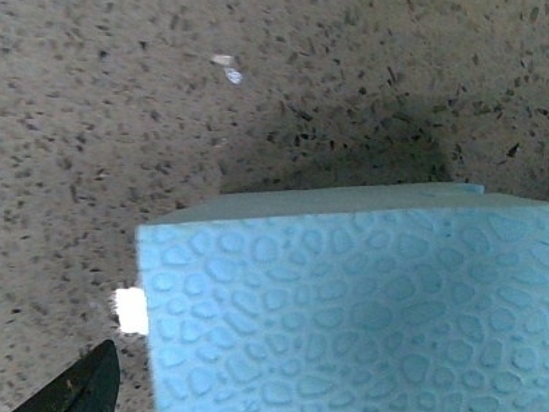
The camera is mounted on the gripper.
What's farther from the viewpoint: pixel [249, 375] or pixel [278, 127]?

Pixel [278, 127]

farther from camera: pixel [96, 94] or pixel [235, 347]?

Pixel [96, 94]

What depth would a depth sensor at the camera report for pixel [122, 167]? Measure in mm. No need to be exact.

Around 129 mm

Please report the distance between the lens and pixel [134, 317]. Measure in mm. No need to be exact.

Around 133 mm

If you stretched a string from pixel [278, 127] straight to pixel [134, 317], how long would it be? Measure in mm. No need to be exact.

Around 59 mm

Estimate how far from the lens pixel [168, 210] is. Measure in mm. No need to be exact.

Around 129 mm

